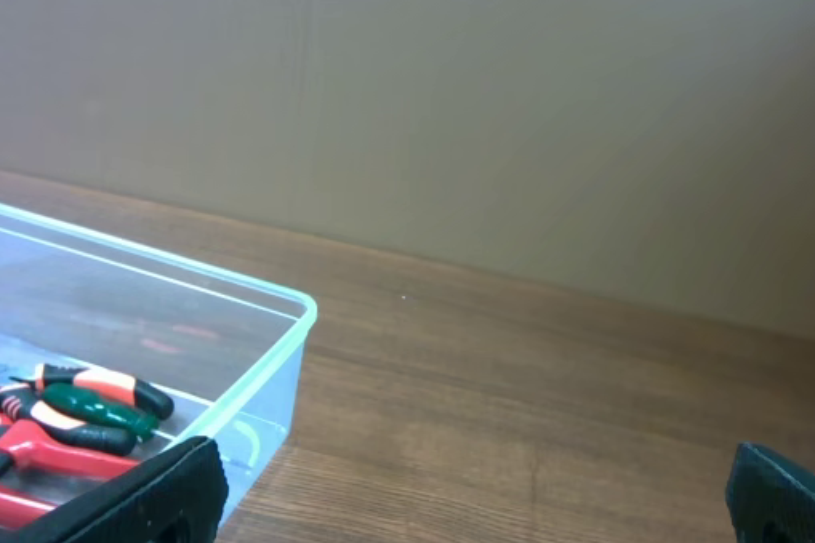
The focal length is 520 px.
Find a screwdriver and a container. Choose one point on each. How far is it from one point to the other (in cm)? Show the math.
Screwdriver: pixel (72, 399), depth: about 31.1 cm
Container: pixel (84, 298), depth: about 35.3 cm
Gap in the image plane: about 6.4 cm
Depth gap = 35.3 - 31.1 = 4.2 cm
Straight-line distance = sqrt(gap in the image plane^2 + depth gap^2) = sqrt(6.4^2 + 4.2^2) = 7.7 cm
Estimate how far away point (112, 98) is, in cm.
57.6
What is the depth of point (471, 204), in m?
0.61
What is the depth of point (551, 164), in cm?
59.2
